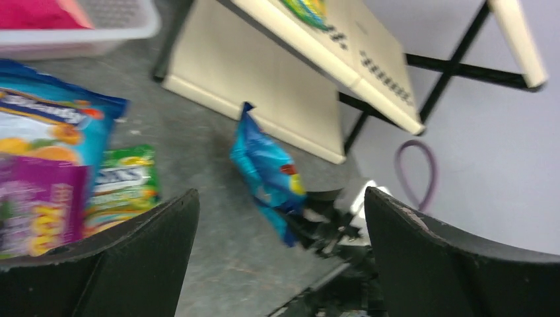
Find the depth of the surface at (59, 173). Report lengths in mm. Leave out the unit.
251
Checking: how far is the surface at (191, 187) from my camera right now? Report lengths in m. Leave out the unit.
0.448
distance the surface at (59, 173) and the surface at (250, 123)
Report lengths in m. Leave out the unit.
0.208
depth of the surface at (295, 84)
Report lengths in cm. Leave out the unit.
69.4
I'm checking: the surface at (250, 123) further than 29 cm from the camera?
Yes.
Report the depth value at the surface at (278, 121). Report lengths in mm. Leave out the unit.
603
